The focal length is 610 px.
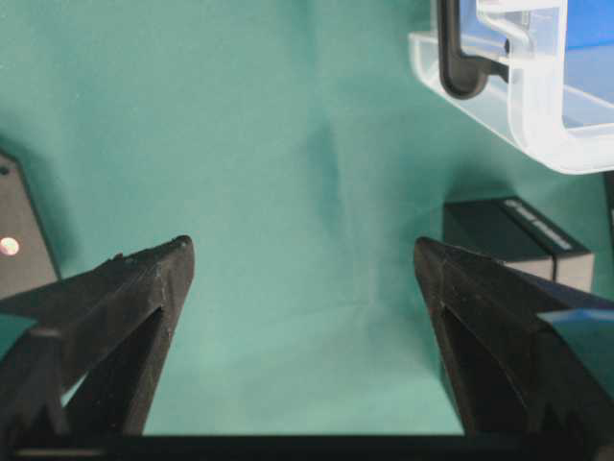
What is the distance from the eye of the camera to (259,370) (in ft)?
1.404

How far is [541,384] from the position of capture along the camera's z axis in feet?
0.302

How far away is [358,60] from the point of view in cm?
35.6

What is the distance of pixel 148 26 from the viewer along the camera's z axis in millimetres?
334

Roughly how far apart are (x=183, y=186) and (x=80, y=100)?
0.250 ft

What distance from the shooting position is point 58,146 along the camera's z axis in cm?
35.2

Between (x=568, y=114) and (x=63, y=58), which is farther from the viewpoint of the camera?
(x=63, y=58)

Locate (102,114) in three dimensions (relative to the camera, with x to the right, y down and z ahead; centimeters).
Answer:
(-11.1, -6.4, 34.8)

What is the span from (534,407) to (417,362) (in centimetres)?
35.8

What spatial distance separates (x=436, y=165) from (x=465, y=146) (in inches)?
0.84

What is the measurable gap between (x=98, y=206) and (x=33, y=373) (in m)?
0.293

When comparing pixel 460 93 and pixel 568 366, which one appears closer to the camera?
pixel 568 366

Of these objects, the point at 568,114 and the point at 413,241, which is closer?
the point at 568,114

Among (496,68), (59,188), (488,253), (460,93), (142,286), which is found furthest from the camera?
(59,188)

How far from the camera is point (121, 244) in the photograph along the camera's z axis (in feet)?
1.244

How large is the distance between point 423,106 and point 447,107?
15mm

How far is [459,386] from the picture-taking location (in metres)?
0.131

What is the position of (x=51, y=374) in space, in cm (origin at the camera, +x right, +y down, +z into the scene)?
(-3.7, 2.2, 9.2)

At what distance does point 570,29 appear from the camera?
35.8cm

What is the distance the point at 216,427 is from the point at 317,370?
0.086 m

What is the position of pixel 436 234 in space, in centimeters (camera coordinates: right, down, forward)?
(9.3, 0.6, 40.5)

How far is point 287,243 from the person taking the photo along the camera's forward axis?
1.290 ft

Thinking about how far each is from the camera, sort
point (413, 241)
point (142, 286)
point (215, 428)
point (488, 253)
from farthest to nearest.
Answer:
point (215, 428)
point (413, 241)
point (488, 253)
point (142, 286)
